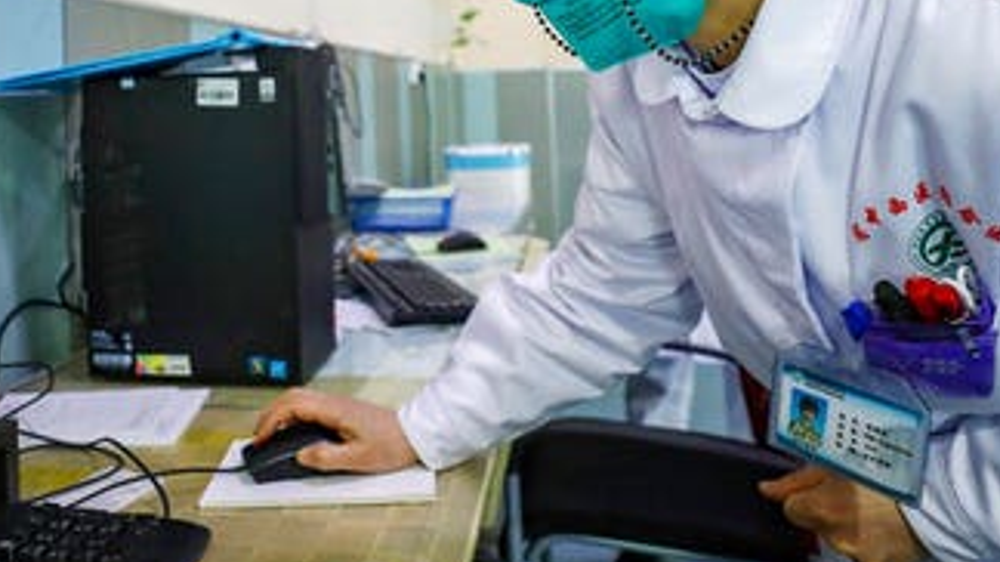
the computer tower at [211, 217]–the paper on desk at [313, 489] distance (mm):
338
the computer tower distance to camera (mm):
1082
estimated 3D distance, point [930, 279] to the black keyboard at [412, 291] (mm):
749
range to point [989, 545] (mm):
756
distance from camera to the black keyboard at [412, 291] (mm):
1417
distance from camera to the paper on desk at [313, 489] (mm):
833
